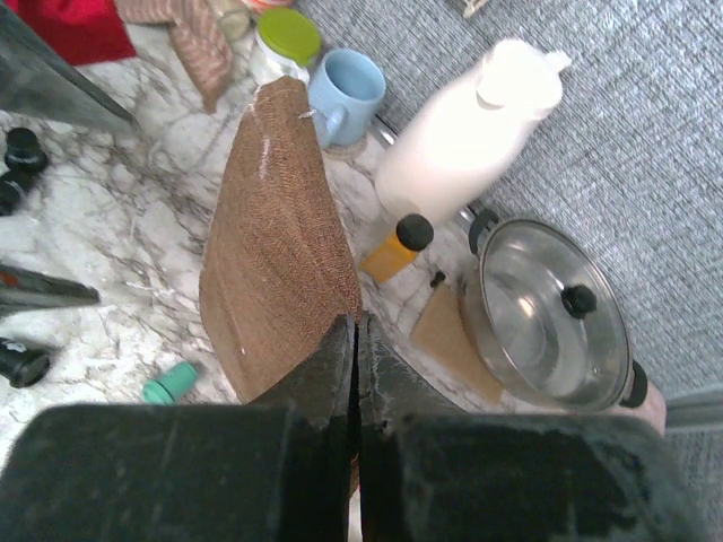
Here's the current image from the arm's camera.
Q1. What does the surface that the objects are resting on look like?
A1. It is a white surface with a grey, marble-like veined pattern.

Q2. What depth does the camera see the brown cloth located at 277,250 at? Use centimeters.
A2. 16.8 cm

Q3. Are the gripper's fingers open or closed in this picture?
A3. The fingers are closed, pinching the item between them.

Q4. Estimate how far from the lens the surface at 491,115 is. Use centimeters.
A4. 46.5 cm

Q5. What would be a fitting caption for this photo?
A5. A robot's gripper holds up a brown cloth near a pot, a mug and other household items.

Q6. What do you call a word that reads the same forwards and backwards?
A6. A palindrome

